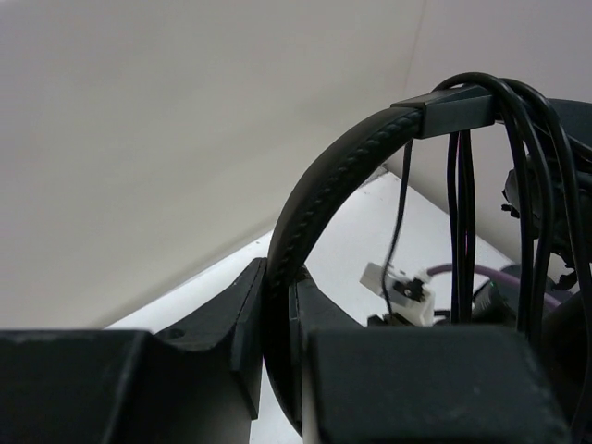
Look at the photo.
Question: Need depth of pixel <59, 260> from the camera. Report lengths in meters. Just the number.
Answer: 0.562

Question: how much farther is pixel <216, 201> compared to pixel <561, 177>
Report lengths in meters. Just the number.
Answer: 0.589

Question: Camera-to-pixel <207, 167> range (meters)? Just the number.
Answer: 0.632

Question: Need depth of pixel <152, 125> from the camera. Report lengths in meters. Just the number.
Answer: 0.518

